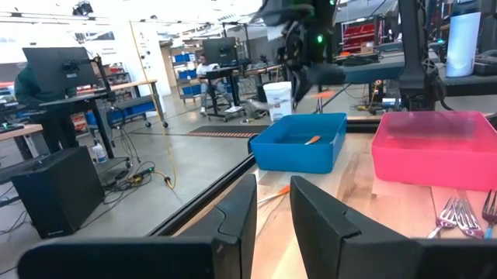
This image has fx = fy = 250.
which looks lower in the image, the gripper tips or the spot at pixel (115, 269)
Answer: In the image, the spot at pixel (115, 269) appears lower than the gripper tips.
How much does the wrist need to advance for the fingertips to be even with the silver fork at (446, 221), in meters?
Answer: 0.184 meters along the approach axis.
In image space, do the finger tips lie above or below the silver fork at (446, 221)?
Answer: The finger tips appear above the silver fork at (446, 221) in the picture.
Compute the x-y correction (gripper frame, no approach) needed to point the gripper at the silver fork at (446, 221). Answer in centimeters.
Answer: It's 25.3 centimeters right and 16.0 centimeters down.
